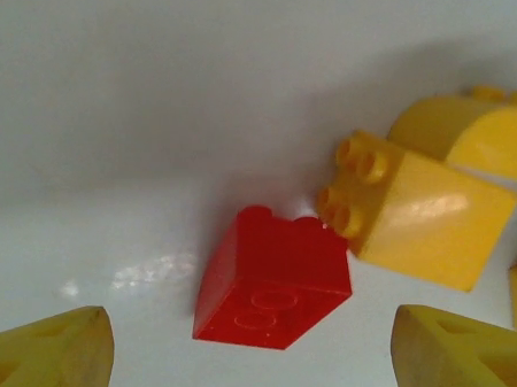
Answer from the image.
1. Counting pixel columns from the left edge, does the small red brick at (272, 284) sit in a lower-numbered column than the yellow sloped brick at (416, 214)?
Yes
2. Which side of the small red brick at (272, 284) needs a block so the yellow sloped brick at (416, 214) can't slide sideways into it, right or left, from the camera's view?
Right
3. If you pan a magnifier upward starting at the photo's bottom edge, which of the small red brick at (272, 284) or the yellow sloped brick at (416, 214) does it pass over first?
The small red brick
